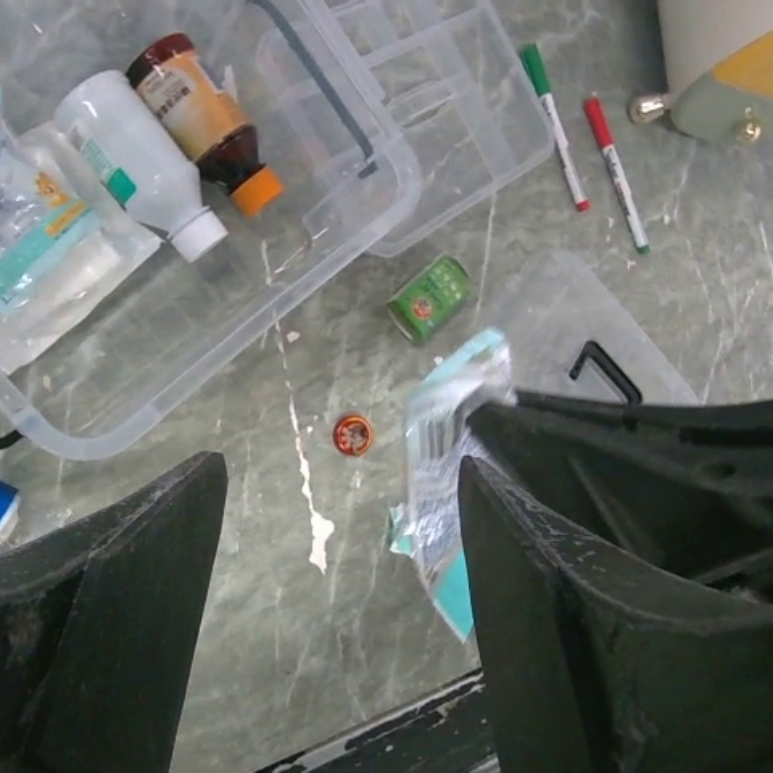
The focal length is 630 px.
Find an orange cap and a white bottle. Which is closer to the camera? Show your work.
Orange cap: at (261, 189), depth ≈ 36.4 cm
White bottle: at (107, 121), depth ≈ 31.9 cm
Compare the depths: 31.9 < 36.4
Closer: white bottle
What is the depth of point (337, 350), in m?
0.418
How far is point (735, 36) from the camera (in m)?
0.455
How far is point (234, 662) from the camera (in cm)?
37.2
